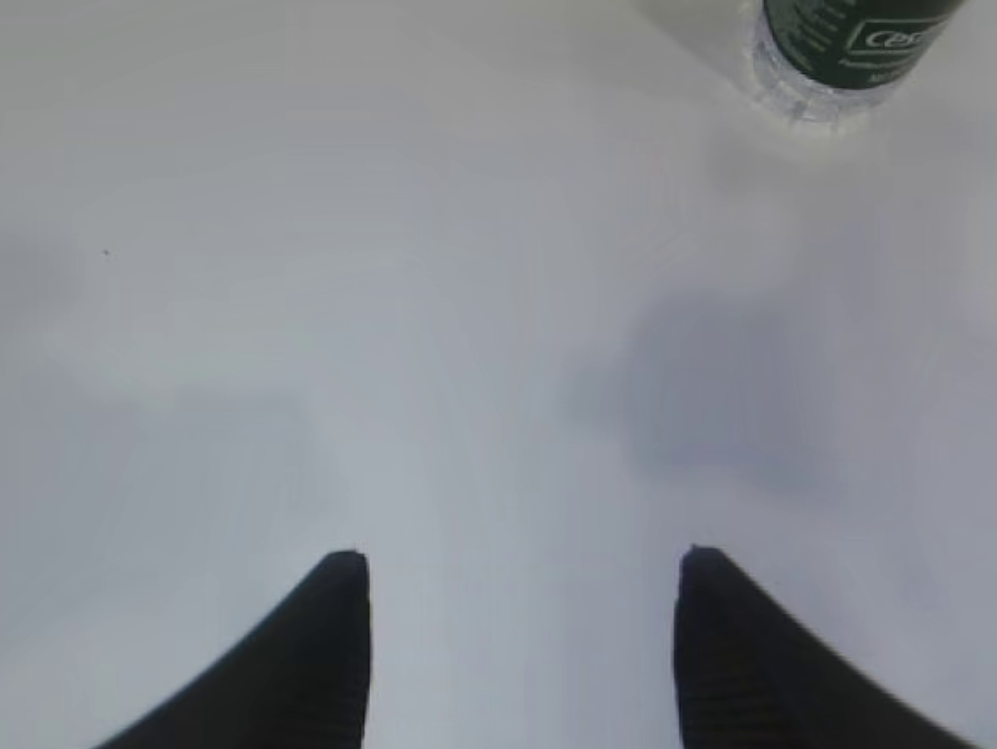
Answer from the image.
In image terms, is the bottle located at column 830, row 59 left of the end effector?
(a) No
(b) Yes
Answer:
a
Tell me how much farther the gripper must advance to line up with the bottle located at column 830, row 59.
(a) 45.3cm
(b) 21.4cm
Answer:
b
